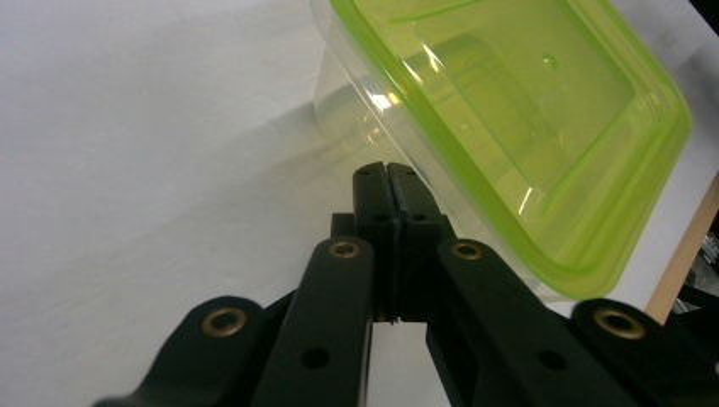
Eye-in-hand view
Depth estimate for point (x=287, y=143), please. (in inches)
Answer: Roughly 5.2in
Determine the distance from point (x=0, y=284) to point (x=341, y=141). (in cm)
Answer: Roughly 10.4cm
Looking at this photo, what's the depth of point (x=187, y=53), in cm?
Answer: Roughly 12.8cm
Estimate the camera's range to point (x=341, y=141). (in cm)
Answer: Roughly 14.0cm
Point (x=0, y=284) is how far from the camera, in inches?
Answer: Roughly 3.4in
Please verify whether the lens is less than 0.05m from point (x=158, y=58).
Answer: No
